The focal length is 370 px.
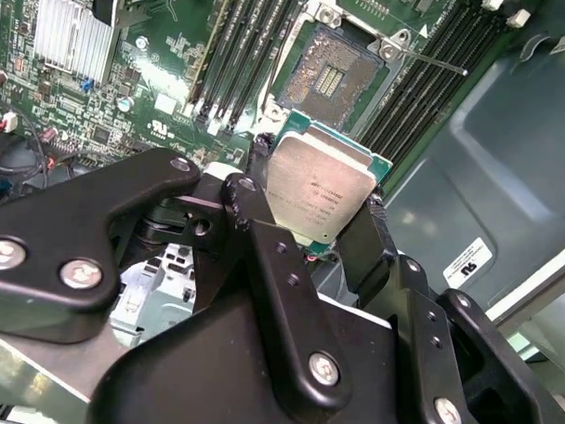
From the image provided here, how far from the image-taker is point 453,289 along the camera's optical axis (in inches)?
4.63

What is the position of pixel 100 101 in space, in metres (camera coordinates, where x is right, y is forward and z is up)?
(-0.130, 0.262, 0.079)

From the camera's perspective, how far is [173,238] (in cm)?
10.4

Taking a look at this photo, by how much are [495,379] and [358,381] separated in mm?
46

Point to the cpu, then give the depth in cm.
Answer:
(320, 186), 14.5 cm

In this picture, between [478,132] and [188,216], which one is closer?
[188,216]

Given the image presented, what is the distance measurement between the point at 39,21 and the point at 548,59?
0.997 ft

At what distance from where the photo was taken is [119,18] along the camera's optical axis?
0.176m

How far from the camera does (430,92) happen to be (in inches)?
9.92

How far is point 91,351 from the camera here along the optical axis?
61 millimetres

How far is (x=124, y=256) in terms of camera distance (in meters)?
0.097

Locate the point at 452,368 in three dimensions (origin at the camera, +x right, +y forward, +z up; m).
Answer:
(0.038, 0.081, -0.035)

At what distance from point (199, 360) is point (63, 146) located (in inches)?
10.98

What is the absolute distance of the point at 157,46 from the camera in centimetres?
24.1

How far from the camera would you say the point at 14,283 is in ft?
0.179

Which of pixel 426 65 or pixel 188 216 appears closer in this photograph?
pixel 188 216

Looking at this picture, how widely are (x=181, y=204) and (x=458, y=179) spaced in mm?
192

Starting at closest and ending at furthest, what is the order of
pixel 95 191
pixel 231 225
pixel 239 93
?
1. pixel 95 191
2. pixel 231 225
3. pixel 239 93
